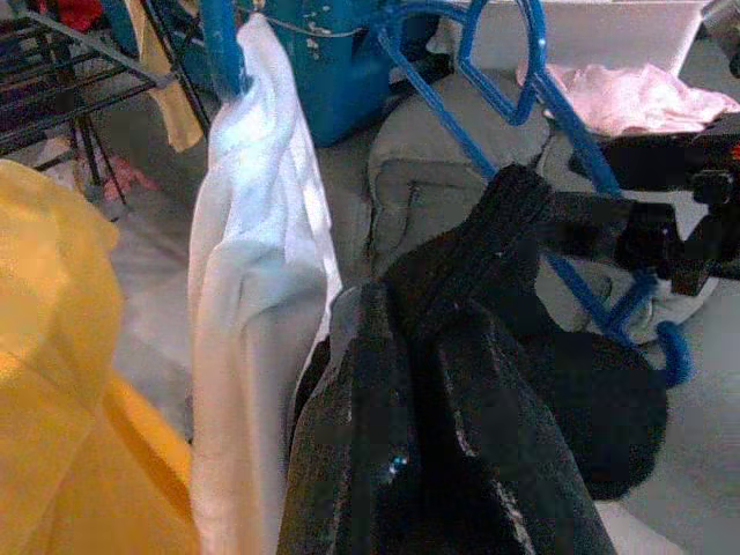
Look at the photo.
So how far away from us is the spot at pixel (x=602, y=430) in this picture?
9.4 centimetres
From where this photo was taken, how far away is the spot at pixel (x=267, y=35)?
15.9 centimetres
Compute the depth of the spot at pixel (x=413, y=468) in camera coordinates.
5.7 centimetres
Let me know the depth of the spot at pixel (x=380, y=364).
6.6 centimetres
